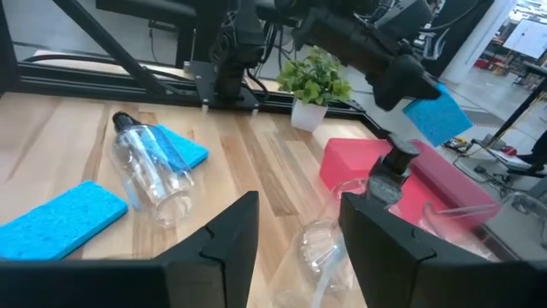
the bright-blue sponge seen at (49, 231) along-axis offset from fingertips = 128 mm.
the bright-blue sponge seen at (49, 231) in-plane end effector correction = 227 mm left, then 108 mm down.
